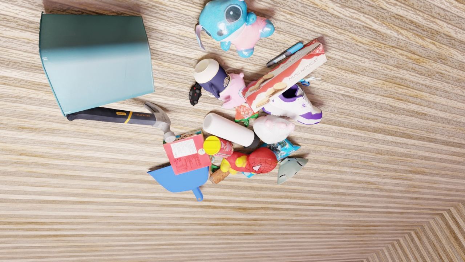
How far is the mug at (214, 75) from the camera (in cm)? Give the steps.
Opposite edges: (196, 65), (226, 87)
Physical size across the line of sight ≈ 10.7 cm
Size in pixels = √((226 − 196)² + (87 − 65)²) = 37 px
Focal length ≈ 330 px
Depth = focal length × physical size / size in pixels = 330 × 10.7 / 37 = 95.4 cm
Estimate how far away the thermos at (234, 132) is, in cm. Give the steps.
Opposite edges: (203, 120), (259, 142)
Physical size across the line of sight ≈ 21.4 cm
Size in pixels = √((259 − 203)² + (142 − 120)²) = 60 px
Depth = focal length × physical size / size in pixels = 330 × 21.4 / 60 = 117.7 cm
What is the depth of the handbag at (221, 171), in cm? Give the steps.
Opposite edges: (229, 163), (212, 183)
Physical size across the line of sight ≈ 10.5 cm
Size in pixels = √((229 − 212)² + (183 − 163)²) = 26 px
Depth = focal length × physical size / size in pixels = 330 × 10.5 / 26 = 133.3 cm
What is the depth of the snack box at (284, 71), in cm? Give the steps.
Opposite edges: (247, 103), (323, 47)
Physical size across the line of sight ≈ 28.2 cm
Size in pixels = √((323 − 247)² + (103 − 47)²) = 94 px
Depth = focal length × physical size / size in pixels = 330 × 28.2 / 94 = 99.0 cm
